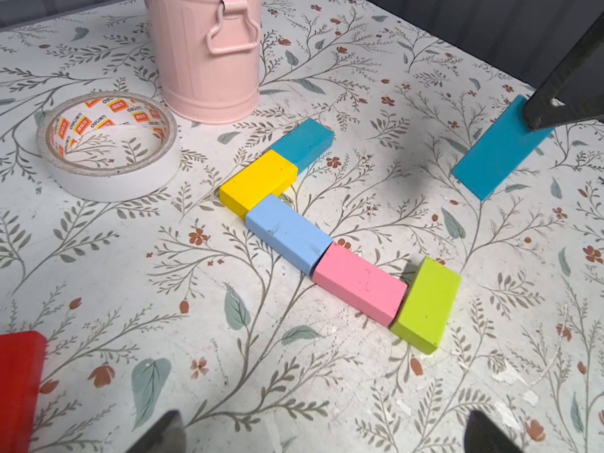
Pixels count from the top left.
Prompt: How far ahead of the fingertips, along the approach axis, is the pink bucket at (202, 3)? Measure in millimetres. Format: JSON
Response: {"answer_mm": 219}

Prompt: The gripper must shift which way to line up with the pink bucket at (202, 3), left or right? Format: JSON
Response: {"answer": "left"}

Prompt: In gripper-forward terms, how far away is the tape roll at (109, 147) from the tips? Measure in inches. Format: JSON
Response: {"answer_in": 8.4}

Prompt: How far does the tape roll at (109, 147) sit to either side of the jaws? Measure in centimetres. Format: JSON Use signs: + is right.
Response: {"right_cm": -17.4}

